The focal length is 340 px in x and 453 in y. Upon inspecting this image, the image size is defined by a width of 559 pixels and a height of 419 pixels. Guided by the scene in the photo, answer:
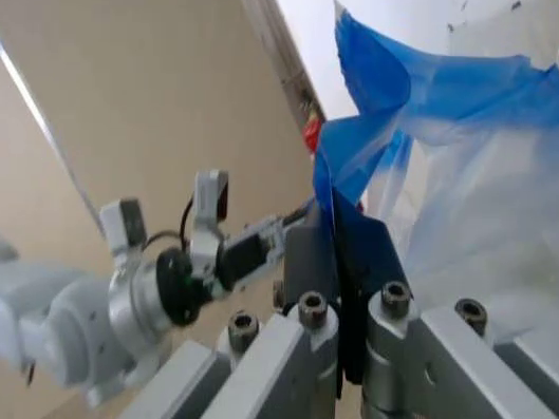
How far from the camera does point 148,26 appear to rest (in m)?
1.93

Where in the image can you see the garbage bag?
[517,230]

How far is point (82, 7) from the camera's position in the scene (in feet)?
6.16

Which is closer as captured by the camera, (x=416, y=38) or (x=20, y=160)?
(x=416, y=38)

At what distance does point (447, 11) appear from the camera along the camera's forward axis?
0.56 m

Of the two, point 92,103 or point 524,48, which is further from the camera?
point 92,103

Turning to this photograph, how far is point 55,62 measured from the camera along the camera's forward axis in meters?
1.88

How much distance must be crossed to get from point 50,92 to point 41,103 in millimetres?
65

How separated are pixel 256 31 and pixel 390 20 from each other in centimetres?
152.3

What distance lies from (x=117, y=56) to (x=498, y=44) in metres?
1.92

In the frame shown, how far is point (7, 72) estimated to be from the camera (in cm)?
189.1

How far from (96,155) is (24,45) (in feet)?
1.80

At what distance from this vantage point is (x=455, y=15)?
21.53 inches

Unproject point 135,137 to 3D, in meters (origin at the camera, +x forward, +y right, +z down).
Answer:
(1.964, -0.809, -0.304)

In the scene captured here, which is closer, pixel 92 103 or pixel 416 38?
pixel 416 38

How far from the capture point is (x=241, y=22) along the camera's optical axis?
2013 millimetres

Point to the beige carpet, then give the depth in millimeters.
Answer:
(84, 93), 1911 millimeters

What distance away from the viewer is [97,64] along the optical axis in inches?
75.13

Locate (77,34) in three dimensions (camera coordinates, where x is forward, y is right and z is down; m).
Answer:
(1.885, -1.089, -0.710)
